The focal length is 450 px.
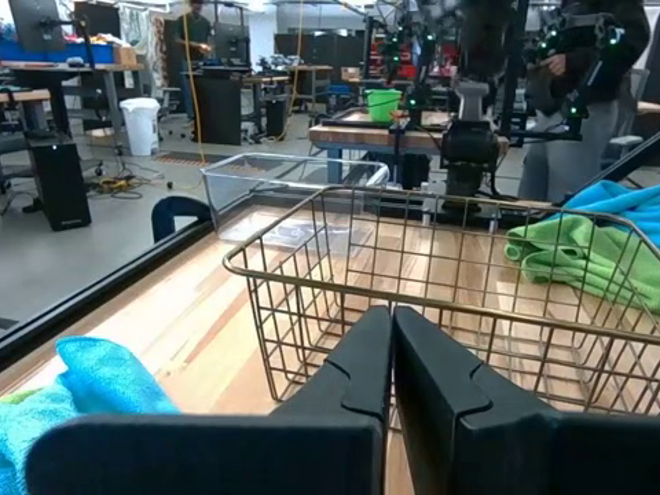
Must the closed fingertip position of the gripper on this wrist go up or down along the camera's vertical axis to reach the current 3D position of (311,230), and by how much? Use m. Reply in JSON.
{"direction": "up", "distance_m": 0.043}

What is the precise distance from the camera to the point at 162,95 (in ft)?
18.549

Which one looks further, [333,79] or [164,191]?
[333,79]

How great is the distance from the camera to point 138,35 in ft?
17.557

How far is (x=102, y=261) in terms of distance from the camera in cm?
263.0

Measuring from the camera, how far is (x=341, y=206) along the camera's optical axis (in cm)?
58.5

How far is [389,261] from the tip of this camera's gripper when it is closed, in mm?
483

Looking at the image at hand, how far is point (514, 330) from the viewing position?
435mm

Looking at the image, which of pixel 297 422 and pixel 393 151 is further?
pixel 393 151

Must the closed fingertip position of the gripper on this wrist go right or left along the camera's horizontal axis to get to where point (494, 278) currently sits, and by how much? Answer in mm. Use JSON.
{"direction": "right", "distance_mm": 189}

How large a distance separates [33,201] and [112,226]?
2.576ft

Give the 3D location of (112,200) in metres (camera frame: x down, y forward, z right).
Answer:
(-0.385, 3.701, -1.763)

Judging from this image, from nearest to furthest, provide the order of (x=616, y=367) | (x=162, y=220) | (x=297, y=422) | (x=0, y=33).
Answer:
(x=297, y=422), (x=616, y=367), (x=162, y=220), (x=0, y=33)

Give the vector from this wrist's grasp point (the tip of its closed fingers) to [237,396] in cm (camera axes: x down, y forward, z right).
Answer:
(9.6, 24.0, -8.8)

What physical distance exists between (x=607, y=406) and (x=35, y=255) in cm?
306.2

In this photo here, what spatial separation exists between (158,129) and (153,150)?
589mm

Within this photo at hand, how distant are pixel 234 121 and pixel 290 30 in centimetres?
132.2

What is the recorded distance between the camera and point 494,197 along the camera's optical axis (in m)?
0.785

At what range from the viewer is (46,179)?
293.1 cm

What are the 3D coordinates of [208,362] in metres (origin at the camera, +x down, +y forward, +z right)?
(0.099, 0.390, -0.105)

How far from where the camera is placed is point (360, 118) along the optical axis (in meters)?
2.055

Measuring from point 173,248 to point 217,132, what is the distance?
5.427 m

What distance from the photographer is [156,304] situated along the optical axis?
0.479 meters

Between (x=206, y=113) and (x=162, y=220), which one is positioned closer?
(x=162, y=220)

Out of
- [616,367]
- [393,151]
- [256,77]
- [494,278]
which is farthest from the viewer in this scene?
[256,77]

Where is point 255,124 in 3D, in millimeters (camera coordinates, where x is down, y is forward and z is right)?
(-1595, 5843, -961)

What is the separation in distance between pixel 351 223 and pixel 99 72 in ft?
16.185
